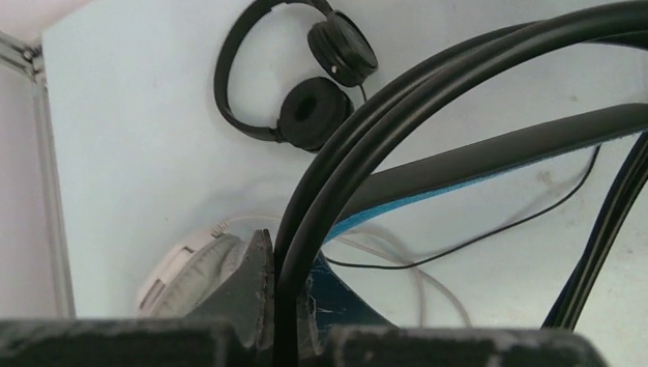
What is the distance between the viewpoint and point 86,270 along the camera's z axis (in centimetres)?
49.3

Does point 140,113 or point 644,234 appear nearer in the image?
point 644,234

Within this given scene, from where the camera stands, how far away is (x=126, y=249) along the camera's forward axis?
48.2 centimetres

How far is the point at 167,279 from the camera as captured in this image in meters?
0.349

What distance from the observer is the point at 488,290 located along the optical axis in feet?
1.210

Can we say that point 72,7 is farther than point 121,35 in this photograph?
Yes

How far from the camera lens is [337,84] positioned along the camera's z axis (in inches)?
17.74

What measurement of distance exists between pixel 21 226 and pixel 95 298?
6.46 inches

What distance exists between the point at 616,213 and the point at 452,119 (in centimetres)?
26.0

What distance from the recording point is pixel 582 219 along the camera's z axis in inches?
14.19

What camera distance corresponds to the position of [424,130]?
413 millimetres

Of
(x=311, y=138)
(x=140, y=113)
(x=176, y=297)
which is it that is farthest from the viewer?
(x=140, y=113)

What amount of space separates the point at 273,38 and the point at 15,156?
0.393m

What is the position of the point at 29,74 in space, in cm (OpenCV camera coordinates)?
(-43.9, -16.3, 63.2)

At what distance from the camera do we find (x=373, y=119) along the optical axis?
4.21 inches

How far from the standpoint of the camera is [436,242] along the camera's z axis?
0.389 meters

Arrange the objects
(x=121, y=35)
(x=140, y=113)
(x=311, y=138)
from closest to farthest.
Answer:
(x=311, y=138)
(x=140, y=113)
(x=121, y=35)

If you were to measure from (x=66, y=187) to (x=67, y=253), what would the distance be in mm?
82

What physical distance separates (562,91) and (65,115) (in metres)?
0.562

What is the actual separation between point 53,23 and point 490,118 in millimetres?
597

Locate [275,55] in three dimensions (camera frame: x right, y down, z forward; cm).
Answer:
(-5.3, -13.7, 47.8)

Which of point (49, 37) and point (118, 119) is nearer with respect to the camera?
point (118, 119)

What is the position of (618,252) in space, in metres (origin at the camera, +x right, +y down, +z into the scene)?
(0.222, 0.052, 0.349)
